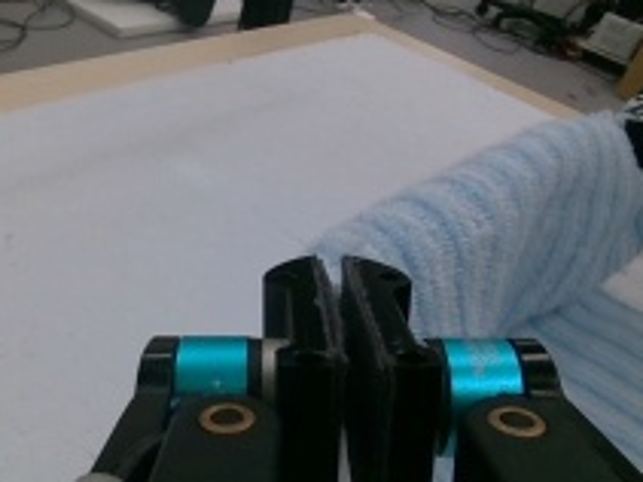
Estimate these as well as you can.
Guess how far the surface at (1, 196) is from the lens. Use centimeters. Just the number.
27.4
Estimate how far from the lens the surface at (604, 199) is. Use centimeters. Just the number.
26.4
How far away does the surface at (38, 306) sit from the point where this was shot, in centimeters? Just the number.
22.8
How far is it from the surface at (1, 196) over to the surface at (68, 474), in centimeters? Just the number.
14.5
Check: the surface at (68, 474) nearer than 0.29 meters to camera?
Yes
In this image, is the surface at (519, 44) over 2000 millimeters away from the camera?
Yes
